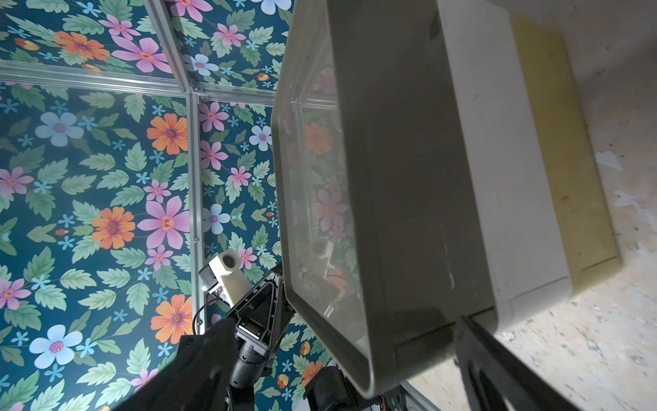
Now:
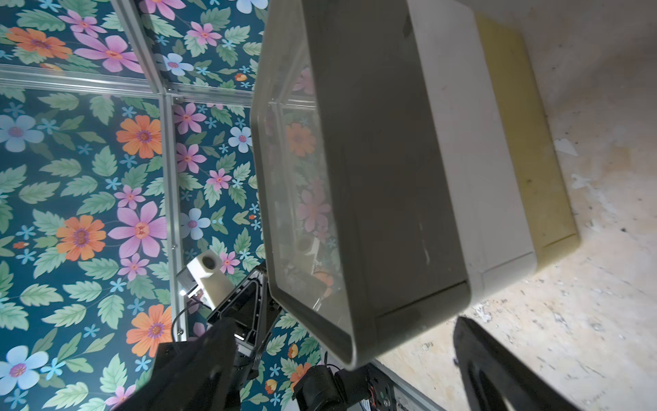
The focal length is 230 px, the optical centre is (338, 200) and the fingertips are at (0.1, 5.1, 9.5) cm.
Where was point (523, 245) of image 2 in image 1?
[557, 269]
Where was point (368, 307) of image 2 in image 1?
[386, 319]
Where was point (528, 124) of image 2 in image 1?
[567, 135]
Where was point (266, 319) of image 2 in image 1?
[281, 320]
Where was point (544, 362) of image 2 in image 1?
[574, 391]
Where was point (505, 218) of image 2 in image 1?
[538, 238]
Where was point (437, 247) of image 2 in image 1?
[463, 269]
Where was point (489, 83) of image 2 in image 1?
[524, 90]
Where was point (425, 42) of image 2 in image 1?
[454, 44]
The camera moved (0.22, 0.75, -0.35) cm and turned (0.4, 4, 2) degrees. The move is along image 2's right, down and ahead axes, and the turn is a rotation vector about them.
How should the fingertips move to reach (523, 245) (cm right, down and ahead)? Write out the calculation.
Same point in image 1: (557, 269)
Lens distortion: small, but non-square pixels can throw off triangulation
Estimated depth ≈ 15.0 cm
Right of the camera = (x − centre x) × depth / focal length = (523 − 338) × 15.0 / 230 = 12.1 cm
Down from the camera = (y − centre y) × depth / focal length = (245 − 200) × 15.0 / 230 = 2.9 cm
Offset = (right, down, depth) − fingertips = (12.1, 2.9, 15.0) − (0.1, 5.1, 9.5) = (12.0, -2.2, 5.5) cm
Between the fingers? no
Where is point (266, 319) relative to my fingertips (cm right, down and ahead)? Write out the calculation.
Same point in image 1: (281, 320)
Lens distortion: small
Without the rotation = (281, 320) rotated by (-0.4, -4, -2) degrees = (268, 327)
Disparity in y = 327 − 319 = 8 px, too small to triangulate
Estimated depth ≈ 27.5 cm
Right of the camera ≈ -8.6 cm
Down from the camera ≈ 13.2 cm
Offset = (right, down, depth) − fingertips = (-8.6, 13.2, 27.5) − (0.1, 5.1, 9.5) = (-8.7, 8.1, 18.0) cm
Between the fingers? no
